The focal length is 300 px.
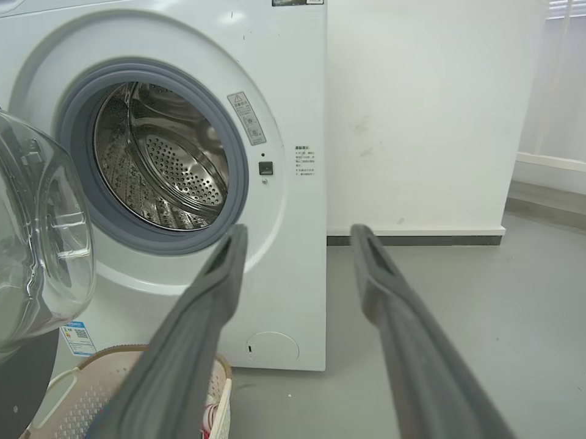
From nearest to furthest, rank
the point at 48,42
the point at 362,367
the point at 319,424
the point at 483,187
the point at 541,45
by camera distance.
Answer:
the point at 48,42 < the point at 319,424 < the point at 362,367 < the point at 541,45 < the point at 483,187

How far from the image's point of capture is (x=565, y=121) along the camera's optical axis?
1224 mm

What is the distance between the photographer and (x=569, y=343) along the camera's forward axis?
2.335 ft

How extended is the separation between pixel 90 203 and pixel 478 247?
48.50 inches

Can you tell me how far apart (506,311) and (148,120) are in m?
1.135

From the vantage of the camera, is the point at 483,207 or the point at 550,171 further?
the point at 550,171

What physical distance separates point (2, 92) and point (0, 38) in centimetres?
8.3

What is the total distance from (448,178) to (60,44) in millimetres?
1090

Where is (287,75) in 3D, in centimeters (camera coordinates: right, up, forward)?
(-0.7, 19.8, 40.9)

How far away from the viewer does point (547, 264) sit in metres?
1.007

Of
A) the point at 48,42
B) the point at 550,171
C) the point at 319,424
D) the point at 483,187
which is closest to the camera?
the point at 48,42

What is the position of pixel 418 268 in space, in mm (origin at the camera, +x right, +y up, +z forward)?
(432, -168, 1038)

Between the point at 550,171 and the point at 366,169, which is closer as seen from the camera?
the point at 366,169

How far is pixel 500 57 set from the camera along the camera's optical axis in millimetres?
873

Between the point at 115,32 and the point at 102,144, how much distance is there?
0.252m

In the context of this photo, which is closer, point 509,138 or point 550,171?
point 509,138

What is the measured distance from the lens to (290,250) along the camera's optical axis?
1.736 ft

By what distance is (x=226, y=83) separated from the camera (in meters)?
0.440

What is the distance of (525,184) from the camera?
1.455 metres

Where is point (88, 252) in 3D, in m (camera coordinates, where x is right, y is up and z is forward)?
(-0.276, -0.044, 0.403)

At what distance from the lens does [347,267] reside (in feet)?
3.470

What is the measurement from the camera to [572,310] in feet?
2.648

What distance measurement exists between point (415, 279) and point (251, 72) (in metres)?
0.829
